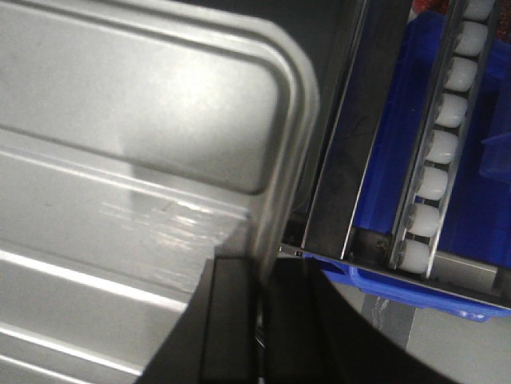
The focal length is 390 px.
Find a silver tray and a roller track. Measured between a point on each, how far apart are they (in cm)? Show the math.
Silver tray: at (136, 136), depth ≈ 11.9 cm
Roller track: at (443, 136), depth ≈ 37.6 cm
Offset in the image plane ≈ 21.6 cm
Depth offset = 37.6 − 11.9 = 25.7 cm
Distance = √(offset in the image plane² + depth offset²) = √(21.6² + 25.7²) = 33.6 cm
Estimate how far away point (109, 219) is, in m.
0.13
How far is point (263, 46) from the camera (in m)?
0.11
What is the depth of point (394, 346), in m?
0.07
